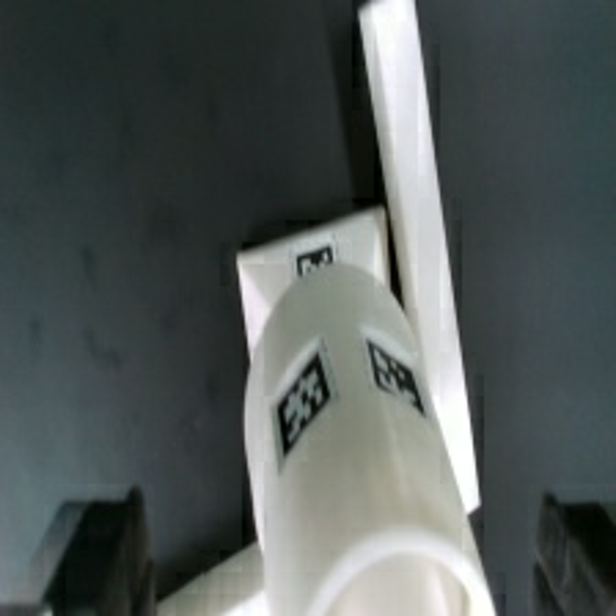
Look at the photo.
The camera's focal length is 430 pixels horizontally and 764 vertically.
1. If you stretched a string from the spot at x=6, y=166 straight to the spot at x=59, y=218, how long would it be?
About 29 millimeters
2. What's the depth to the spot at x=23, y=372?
About 245 millimeters
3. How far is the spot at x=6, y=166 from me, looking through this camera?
About 227 millimeters
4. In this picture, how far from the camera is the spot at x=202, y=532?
About 272 millimeters
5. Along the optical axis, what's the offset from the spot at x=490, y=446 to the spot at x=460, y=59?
About -41 millimeters
